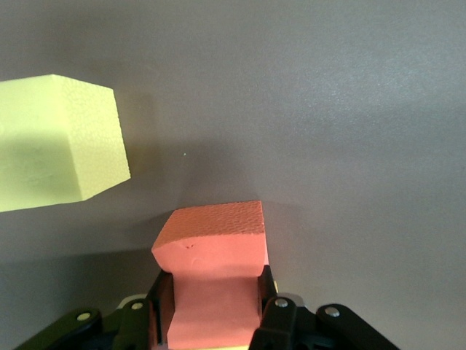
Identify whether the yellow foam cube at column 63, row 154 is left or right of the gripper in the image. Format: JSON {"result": "left"}
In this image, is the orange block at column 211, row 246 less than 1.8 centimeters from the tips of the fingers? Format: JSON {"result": false}
